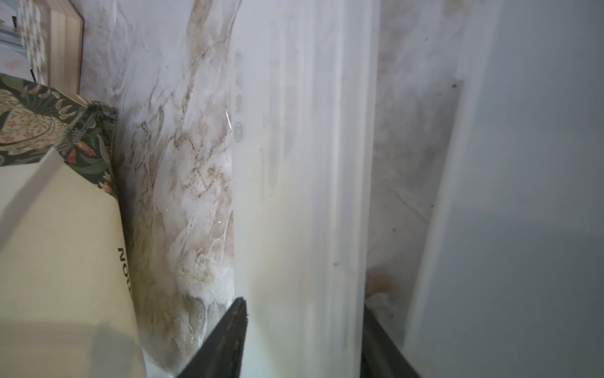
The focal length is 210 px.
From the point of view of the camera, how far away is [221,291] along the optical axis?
0.515 feet

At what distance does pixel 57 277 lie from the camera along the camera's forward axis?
0.14 metres

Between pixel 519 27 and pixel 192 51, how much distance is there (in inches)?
6.82

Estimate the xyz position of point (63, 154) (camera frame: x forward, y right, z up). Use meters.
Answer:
(0.182, -0.201, 0.026)

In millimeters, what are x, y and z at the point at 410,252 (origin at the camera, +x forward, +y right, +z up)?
(83, 45, -24)

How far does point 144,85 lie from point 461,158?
0.25 metres

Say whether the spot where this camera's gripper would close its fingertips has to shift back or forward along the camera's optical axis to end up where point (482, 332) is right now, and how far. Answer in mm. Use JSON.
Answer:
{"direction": "back", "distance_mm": 23}

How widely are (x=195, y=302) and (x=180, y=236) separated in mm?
54

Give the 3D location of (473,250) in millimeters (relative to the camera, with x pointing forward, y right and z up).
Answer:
(72, 60, -20)

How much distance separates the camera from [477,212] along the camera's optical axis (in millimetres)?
71

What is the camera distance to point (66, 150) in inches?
7.31

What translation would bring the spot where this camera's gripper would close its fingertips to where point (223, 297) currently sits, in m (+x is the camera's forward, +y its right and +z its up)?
(0.061, -0.055, -0.025)

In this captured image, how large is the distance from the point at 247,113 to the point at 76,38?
1.071 ft

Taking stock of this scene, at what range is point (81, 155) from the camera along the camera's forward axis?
19.5 centimetres

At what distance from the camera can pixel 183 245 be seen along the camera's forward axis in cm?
18.2

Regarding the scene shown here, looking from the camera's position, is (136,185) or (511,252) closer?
(511,252)

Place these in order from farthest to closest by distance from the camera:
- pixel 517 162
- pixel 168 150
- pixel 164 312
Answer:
pixel 164 312, pixel 168 150, pixel 517 162

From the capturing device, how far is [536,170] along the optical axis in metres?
0.06

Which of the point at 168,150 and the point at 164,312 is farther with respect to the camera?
the point at 164,312

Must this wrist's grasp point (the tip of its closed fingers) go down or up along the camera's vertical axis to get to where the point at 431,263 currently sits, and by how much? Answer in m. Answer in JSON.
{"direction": "up", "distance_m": 0.024}

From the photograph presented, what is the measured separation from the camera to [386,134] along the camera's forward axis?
85mm

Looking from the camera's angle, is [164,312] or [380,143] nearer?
[380,143]

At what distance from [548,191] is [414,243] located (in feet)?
0.13

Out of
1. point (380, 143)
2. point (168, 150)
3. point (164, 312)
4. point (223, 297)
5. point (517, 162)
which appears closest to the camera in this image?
point (517, 162)

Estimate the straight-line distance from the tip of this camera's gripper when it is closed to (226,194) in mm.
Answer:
83

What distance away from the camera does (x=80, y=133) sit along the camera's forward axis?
20.3 centimetres

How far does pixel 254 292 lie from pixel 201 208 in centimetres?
7.3
